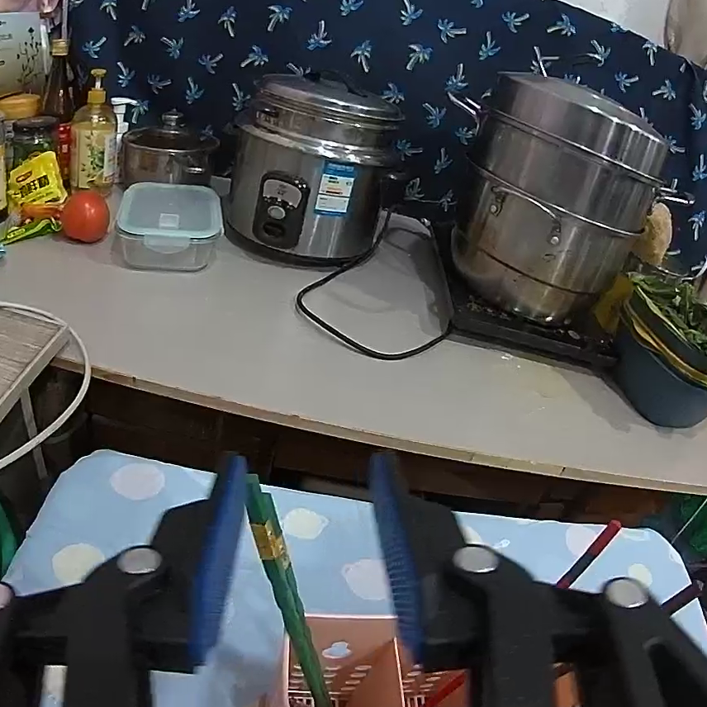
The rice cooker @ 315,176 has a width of 9.9 in.
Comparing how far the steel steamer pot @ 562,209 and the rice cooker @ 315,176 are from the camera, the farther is the rice cooker.
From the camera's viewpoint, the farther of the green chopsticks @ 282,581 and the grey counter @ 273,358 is the grey counter.
